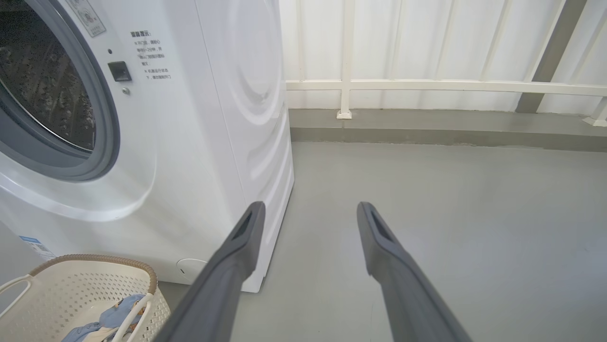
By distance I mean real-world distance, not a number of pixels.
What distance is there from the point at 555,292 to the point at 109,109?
845mm

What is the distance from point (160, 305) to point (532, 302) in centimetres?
70.8

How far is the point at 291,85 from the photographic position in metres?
1.03

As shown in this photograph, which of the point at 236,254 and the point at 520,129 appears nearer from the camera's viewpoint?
the point at 236,254

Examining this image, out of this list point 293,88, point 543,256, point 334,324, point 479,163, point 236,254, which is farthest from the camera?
point 293,88

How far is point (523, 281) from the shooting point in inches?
18.69

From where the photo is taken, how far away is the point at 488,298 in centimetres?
45.4

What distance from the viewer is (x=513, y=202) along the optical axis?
0.67 metres

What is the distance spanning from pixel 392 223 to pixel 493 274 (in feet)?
0.78

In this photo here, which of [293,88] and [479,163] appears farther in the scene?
[293,88]

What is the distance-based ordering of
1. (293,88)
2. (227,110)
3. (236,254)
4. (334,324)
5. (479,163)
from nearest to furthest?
1. (236,254)
2. (227,110)
3. (334,324)
4. (479,163)
5. (293,88)

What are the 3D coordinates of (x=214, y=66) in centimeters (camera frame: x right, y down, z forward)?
(-10.2, -12.1, 27.7)

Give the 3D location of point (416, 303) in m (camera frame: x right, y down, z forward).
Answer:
(0.031, 0.036, 0.061)

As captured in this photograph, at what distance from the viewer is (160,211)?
36.2 centimetres

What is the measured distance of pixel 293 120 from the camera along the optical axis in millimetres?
1125

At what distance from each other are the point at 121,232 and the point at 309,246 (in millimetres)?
398

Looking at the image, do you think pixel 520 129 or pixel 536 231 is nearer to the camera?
pixel 536 231

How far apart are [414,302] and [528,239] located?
0.75m

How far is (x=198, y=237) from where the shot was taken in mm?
385

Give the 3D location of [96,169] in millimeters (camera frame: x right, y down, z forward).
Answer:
(-315, 0, 356)

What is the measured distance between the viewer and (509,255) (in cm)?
53.0

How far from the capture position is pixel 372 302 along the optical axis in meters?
0.47

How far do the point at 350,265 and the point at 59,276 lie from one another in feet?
1.97
